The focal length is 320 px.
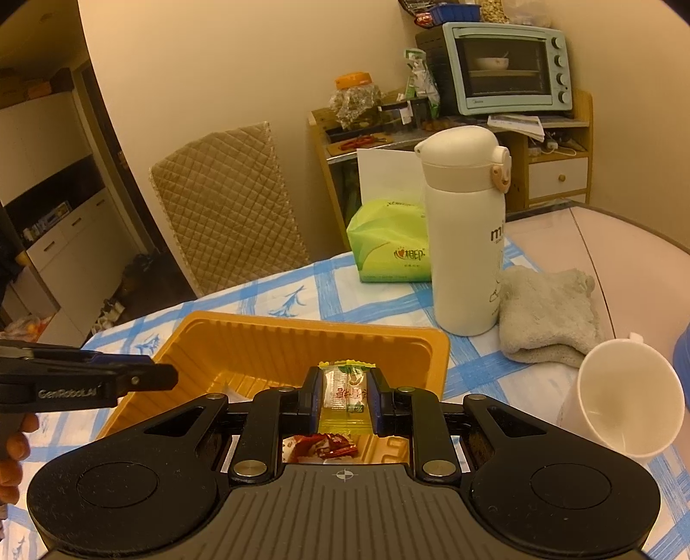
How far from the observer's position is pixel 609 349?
152 millimetres

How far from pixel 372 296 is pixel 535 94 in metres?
0.924

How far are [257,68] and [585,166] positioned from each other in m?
1.176

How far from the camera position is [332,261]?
45.8cm

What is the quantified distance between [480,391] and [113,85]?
1.459m

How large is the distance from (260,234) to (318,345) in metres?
0.850

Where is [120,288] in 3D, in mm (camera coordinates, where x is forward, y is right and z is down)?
(2283, -1929, -83)

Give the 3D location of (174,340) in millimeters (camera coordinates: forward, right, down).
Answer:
(301, -179, 44)

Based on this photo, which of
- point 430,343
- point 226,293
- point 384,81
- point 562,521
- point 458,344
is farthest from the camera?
point 384,81

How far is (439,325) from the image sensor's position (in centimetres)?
31.7

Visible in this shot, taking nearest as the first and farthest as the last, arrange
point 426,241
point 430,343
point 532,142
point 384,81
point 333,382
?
point 333,382
point 430,343
point 426,241
point 532,142
point 384,81

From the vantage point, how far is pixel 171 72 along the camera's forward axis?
825 mm

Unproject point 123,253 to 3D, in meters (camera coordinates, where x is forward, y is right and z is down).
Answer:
(2.441, -2.045, -0.410)

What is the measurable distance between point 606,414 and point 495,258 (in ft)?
0.517

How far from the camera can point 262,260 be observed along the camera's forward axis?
1.081 metres

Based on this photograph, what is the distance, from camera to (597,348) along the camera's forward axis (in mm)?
153

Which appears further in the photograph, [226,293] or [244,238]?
[244,238]

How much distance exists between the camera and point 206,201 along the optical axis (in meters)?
0.949

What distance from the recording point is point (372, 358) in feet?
0.816

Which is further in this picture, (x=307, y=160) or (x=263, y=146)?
(x=307, y=160)

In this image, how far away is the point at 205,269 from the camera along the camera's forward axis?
41.84 inches

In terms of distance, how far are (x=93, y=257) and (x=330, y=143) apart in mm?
2309

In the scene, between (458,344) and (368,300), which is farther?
(368,300)
